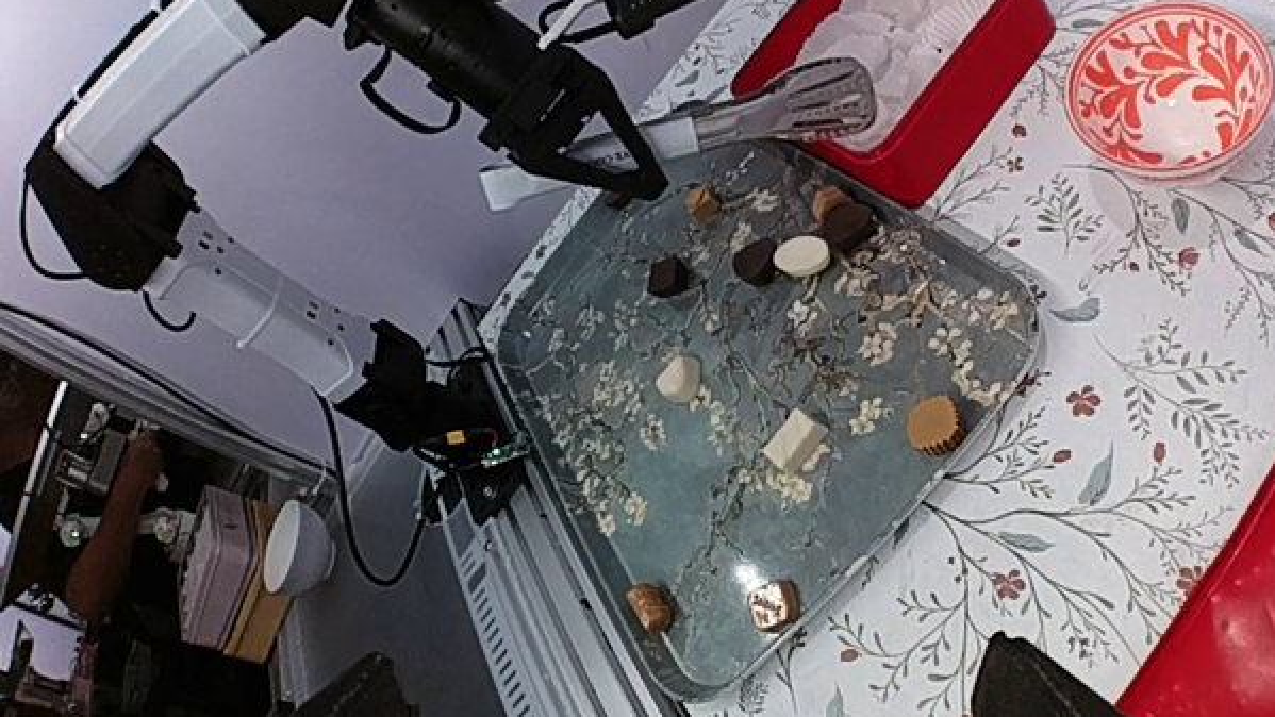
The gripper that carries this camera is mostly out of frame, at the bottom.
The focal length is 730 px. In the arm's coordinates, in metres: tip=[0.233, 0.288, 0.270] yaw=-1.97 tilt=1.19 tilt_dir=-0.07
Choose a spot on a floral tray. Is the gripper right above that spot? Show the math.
Floral tray: pixel (673, 496)
Where the gripper would land: (1078, 710)
Offset right in the image ≈ -0.223 m
Offset up in the image ≈ 0.173 m
Image right, in the arm's axes = (cos(yaw), sin(yaw)) = (cos(-1.97), sin(-1.97)) = (-0.389, -0.921)
Image up, in the arm's axes = (-sin(yaw), cos(yaw)) = (0.921, -0.389)
Move = offset right · image right + offset up · image up = -0.223 · (-0.389, -0.921) + 0.173 · (0.921, -0.389) = (0.246, 0.138) m
Goal = tip + move = (0.233, 0.288) + (0.246, 0.138) = (0.479, 0.426) m
Distance to move = √(0.246² + 0.138²) = 0.282 m
Lined up (within 0.02 m)? 0.282 ≥ 0.02, so no
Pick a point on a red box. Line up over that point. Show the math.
Red box: pixel (905, 169)
Where the gripper would land: (1078, 710)
Offset right in the image ≈ -0.010 m
Offset up in the image ≈ 0.308 m
Image right, in the arm's axes = (cos(yaw), sin(yaw)) = (cos(-1.97), sin(-1.97)) = (-0.389, -0.921)
Image up, in the arm's axes = (-sin(yaw), cos(yaw)) = (0.921, -0.389)
Move = offset right · image right + offset up · image up = -0.010 · (-0.389, -0.921) + 0.308 · (0.921, -0.389) = (0.288, -0.111) m
Goal = tip + move = (0.233, 0.288) + (0.288, -0.111) = (0.521, 0.177) m
Distance to move = √(0.288² + (-0.111)²) = 0.309 m
Lined up before moving (within 0.02 m)? 0.309 ≥ 0.02, so no
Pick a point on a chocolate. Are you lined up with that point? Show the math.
Chocolate: pixel (754, 262)
Where the gripper would land: (1078, 710)
Offset right in the image ≈ -0.131 m
Offset up in the image ≈ 0.308 m
Image right, in the arm's axes = (cos(yaw), sin(yaw)) = (cos(-1.97), sin(-1.97)) = (-0.389, -0.921)
Image up, in the arm's axes = (-sin(yaw), cos(yaw)) = (0.921, -0.389)
Move = offset right · image right + offset up · image up = -0.131 · (-0.389, -0.921) + 0.308 · (0.921, -0.389) = (0.335, 0.001) m
Goal = tip + move = (0.233, 0.288) + (0.335, 0.001) = (0.568, 0.289) m
Distance to move = √(0.335² + 0.001²) = 0.335 m
Lined up (within 0.02 m)? 0.335 ≥ 0.02, so no
